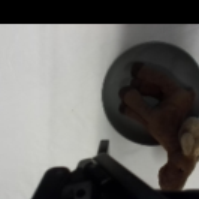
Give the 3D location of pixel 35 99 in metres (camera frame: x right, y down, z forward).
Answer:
(-0.129, 0.001, 0.389)

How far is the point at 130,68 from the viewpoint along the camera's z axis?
325 mm

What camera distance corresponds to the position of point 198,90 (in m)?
0.300

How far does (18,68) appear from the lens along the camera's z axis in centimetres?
39.0

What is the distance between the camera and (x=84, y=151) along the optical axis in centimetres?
38.1

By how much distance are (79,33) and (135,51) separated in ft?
0.396

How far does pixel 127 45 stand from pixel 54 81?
6.35 inches

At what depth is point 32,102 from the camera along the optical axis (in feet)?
1.279

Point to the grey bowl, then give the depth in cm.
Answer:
(111, 96), 33.4 cm

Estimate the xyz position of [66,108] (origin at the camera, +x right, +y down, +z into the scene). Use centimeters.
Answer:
(-6.6, 1.9, 38.1)

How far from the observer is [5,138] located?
401 mm

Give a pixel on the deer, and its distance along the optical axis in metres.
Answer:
[163,111], 0.259 metres

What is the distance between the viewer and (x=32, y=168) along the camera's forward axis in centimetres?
39.7

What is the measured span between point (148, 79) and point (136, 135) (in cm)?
10.0

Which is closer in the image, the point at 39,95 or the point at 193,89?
the point at 193,89

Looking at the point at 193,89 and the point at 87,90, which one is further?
the point at 87,90

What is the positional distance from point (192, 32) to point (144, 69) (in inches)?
5.39

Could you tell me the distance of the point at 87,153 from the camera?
1.247 feet
